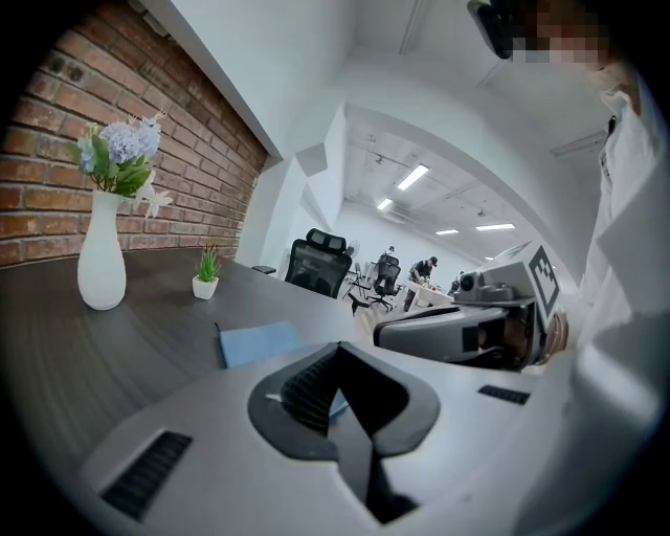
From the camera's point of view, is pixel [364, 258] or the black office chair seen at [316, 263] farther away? pixel [364, 258]
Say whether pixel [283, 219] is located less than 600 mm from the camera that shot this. no
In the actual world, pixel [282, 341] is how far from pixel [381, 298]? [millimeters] about 3413 mm
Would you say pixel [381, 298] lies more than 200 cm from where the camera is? yes
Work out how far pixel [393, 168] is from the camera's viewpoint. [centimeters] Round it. about 307 cm
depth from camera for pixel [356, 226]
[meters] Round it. about 4.59 m
